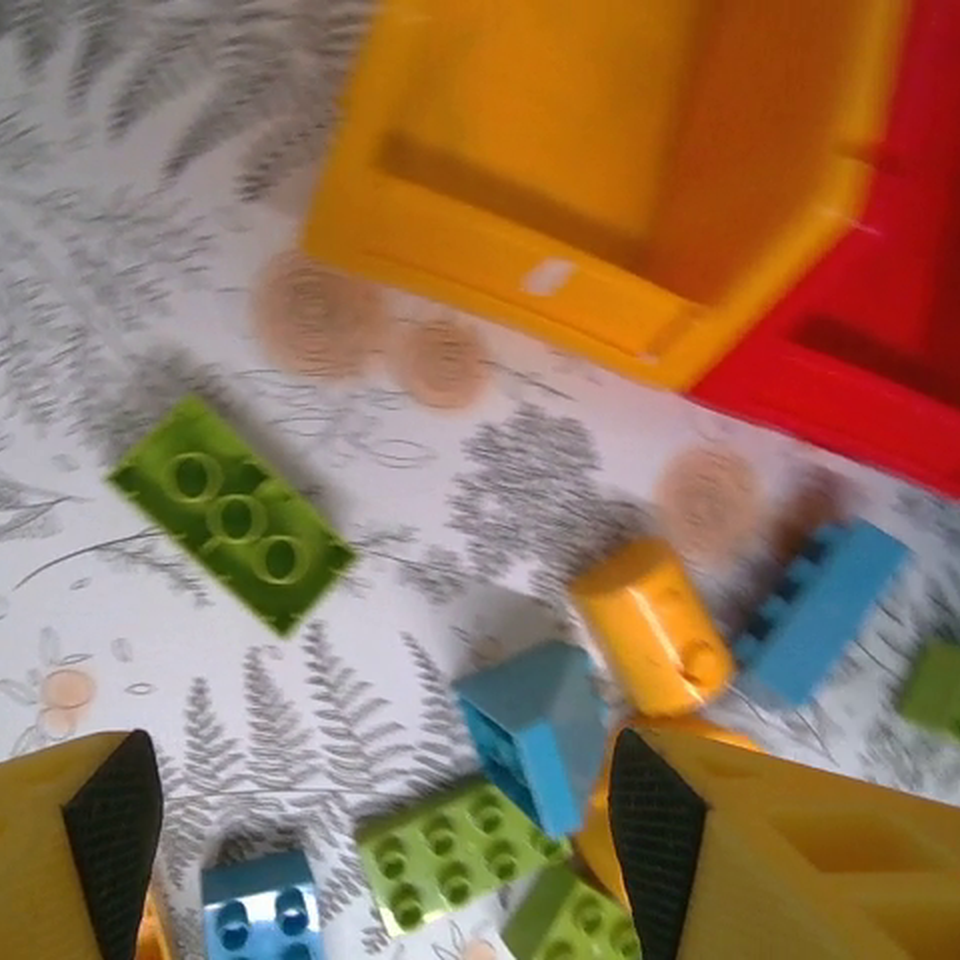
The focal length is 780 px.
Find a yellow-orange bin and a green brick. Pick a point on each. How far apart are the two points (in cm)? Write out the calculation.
Yellow-orange bin: pixel (605, 161), depth ≈ 25.2 cm
Green brick: pixel (229, 513), depth ≈ 20.7 cm
Offset in the image plane ≈ 16.0 cm
Depth offset = 25.2 − 20.7 = 4.5 cm
Straight-line distance = √(offset in the image plane² + depth offset²) = √(16.0² + 4.5²) = 16.6 cm
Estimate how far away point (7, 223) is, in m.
0.21
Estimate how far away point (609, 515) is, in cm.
25.7
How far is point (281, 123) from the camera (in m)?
0.23
